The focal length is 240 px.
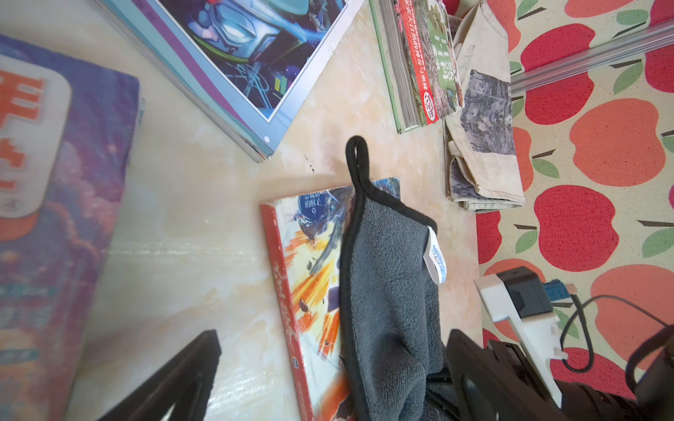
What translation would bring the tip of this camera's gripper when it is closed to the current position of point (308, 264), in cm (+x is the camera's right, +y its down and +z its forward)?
(-1.6, -1.6, 5.8)

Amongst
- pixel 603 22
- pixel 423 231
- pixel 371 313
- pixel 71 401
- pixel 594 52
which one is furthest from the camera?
pixel 594 52

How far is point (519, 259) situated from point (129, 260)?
2.498ft

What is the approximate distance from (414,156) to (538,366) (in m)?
0.25

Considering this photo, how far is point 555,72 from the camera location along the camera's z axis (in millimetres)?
598

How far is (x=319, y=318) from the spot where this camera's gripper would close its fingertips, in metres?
0.07

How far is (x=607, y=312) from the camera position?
49.2 cm

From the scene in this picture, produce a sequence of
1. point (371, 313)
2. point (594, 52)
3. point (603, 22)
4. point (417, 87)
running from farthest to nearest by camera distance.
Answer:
point (594, 52)
point (603, 22)
point (417, 87)
point (371, 313)

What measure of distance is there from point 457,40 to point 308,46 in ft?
1.34

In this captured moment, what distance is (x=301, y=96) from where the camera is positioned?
17.1cm

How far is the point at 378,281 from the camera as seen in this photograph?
0.19m

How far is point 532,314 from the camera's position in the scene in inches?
7.46

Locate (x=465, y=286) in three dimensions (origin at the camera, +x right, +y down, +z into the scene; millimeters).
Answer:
(278, 158, 494)

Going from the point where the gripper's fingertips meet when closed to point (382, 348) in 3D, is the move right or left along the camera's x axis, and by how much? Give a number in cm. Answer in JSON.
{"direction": "right", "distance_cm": 3.9}

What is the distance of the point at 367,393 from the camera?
0.541 feet

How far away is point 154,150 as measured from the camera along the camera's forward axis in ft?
0.36

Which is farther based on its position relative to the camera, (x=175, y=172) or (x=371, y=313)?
(x=371, y=313)

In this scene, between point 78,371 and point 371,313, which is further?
point 371,313

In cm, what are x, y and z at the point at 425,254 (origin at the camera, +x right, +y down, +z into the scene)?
(8.3, 4.0, 21.1)

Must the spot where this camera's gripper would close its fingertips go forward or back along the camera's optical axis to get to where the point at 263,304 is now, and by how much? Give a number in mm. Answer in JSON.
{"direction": "forward", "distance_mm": 50}

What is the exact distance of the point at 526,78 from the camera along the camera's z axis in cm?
63.5

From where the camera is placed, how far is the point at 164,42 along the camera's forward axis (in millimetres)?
112

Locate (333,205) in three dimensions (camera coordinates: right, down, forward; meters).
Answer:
(0.000, -0.001, 0.174)

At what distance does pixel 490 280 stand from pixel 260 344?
19.7 cm

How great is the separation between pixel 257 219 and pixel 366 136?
0.503ft

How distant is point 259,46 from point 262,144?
0.06 m

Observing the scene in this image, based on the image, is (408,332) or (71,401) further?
(408,332)
